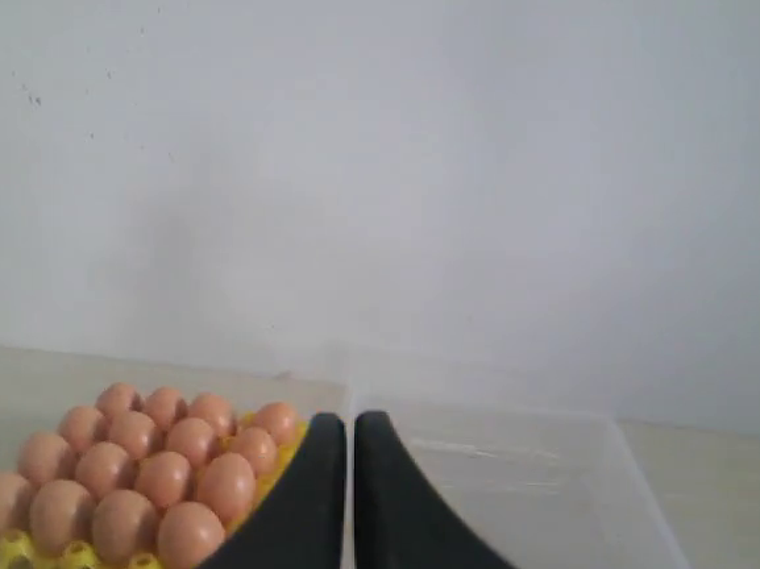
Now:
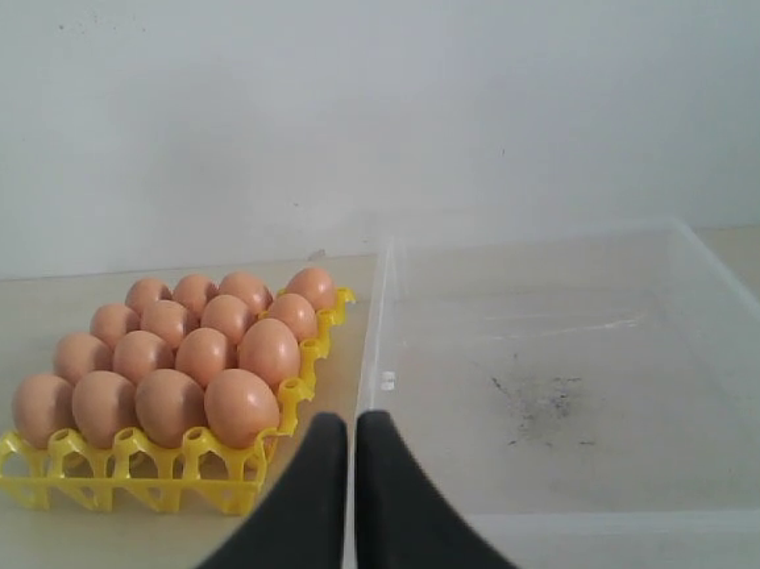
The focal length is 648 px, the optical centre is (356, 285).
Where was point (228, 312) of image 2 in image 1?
[194, 436]
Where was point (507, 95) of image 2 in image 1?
[480, 273]
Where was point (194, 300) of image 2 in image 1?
[163, 413]
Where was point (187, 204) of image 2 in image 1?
[171, 306]
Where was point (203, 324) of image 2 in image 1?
[169, 445]
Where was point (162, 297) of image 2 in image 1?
[133, 406]
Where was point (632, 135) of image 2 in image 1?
[583, 328]
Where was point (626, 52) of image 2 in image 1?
[586, 259]
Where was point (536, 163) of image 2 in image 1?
[497, 335]
